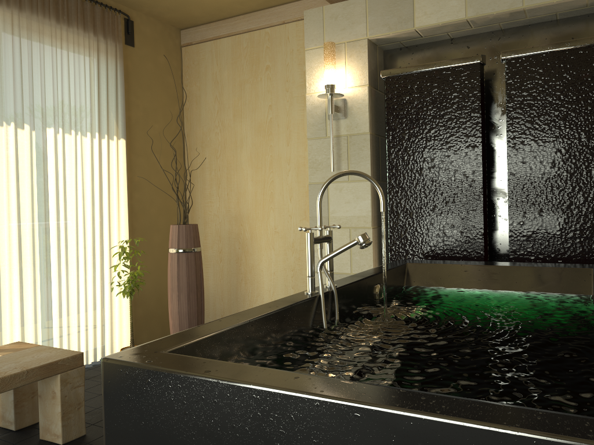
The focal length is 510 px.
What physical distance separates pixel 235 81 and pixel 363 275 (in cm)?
248

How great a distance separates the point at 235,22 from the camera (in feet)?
13.9

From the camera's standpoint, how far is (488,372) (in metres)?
1.31

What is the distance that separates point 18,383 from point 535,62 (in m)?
3.05

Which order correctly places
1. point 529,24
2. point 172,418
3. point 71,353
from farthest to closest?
point 529,24 → point 71,353 → point 172,418

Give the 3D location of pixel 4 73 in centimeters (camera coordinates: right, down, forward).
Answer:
(-176, -85, 310)

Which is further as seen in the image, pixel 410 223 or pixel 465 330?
pixel 410 223

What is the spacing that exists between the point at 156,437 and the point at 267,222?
3098 mm

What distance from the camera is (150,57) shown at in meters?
4.19

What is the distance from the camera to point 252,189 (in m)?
4.19

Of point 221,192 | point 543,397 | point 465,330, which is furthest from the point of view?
point 221,192

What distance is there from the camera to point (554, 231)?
9.36ft

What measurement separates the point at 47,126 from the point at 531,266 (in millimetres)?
3002

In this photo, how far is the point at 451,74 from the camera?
3.10 metres

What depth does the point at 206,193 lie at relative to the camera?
443 cm

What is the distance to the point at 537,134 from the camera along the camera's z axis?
2882 mm

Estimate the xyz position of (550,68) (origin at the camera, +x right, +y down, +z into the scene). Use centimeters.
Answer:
(140, -81, 284)

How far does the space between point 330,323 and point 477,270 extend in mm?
1078

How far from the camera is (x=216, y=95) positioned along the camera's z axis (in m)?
4.35

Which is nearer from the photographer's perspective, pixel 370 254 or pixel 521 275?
pixel 521 275

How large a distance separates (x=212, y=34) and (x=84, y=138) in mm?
1466

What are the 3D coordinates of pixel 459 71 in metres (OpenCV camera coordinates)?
(0.97, -0.86, 3.08)

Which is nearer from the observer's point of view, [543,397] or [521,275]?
[543,397]
